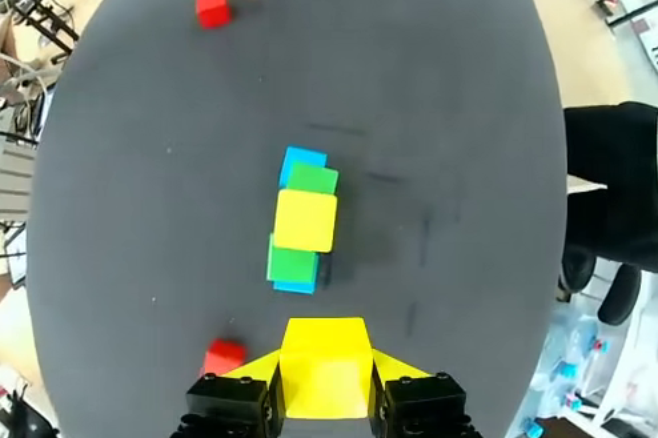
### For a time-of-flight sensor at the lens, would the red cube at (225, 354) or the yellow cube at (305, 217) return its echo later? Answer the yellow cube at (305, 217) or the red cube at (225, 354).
the red cube

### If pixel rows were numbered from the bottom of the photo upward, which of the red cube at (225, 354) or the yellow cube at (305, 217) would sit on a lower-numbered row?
the red cube

